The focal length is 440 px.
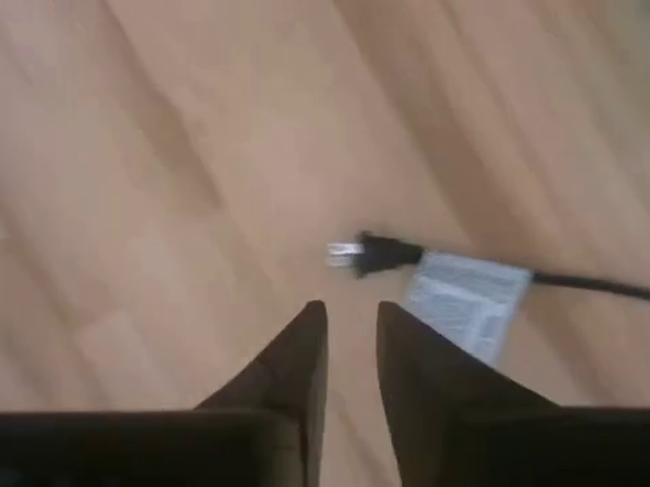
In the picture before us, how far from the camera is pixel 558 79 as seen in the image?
0.236 m

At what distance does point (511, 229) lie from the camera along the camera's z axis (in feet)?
0.804

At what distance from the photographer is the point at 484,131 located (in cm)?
24.2

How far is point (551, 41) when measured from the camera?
0.235 metres

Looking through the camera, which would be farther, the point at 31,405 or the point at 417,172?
the point at 31,405

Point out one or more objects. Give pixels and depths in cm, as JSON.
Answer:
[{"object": "white card", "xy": [466, 307], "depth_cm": 24.5}]

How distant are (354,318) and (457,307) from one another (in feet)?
0.191

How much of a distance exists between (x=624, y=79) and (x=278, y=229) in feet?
0.664

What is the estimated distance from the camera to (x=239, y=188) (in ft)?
0.847

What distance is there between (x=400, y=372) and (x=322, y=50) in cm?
20.8

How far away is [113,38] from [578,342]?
32.3cm

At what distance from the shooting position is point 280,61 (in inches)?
9.82

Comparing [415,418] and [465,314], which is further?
[465,314]

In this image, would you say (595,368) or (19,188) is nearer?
(595,368)

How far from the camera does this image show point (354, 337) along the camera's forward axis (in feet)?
0.848

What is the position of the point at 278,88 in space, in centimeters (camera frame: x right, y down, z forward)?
(-2.7, -8.9, 25.1)

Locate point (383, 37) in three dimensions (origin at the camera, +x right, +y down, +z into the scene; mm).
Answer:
(32, -114, 243)

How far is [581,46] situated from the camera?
0.234m
